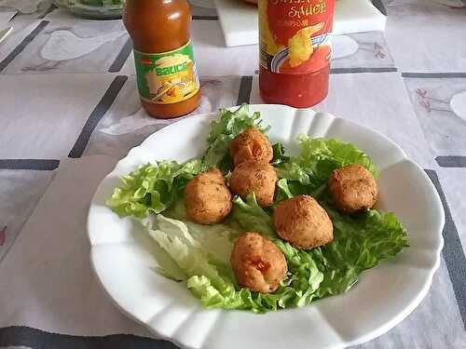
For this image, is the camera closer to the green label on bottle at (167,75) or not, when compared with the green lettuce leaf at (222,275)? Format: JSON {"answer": false}
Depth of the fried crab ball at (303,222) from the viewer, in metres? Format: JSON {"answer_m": 0.561}
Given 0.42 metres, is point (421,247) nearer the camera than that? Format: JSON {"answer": false}
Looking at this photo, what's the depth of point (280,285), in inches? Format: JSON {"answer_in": 21.5}
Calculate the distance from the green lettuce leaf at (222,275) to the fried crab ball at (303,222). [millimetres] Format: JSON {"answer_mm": 68}
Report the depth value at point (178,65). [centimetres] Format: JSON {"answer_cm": 72.7}
